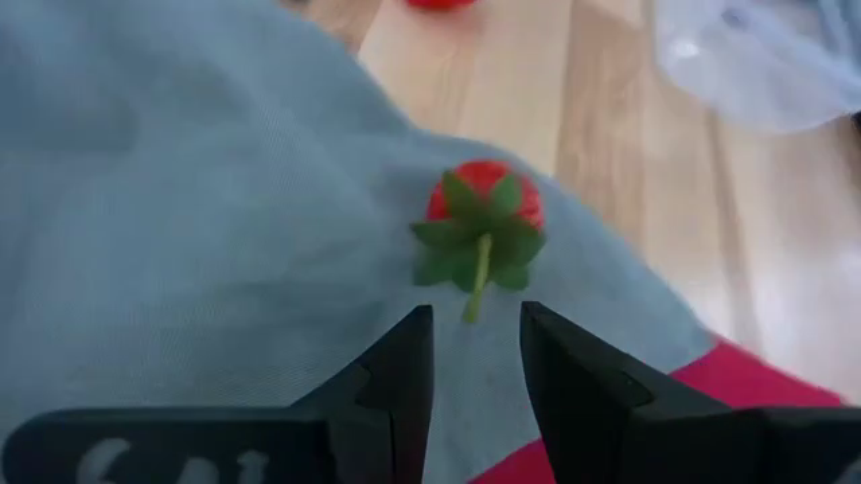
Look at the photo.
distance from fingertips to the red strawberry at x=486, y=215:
2.9 centimeters
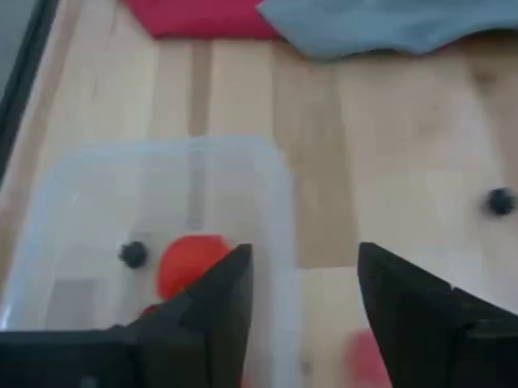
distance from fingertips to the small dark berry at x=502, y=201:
13.9 centimeters
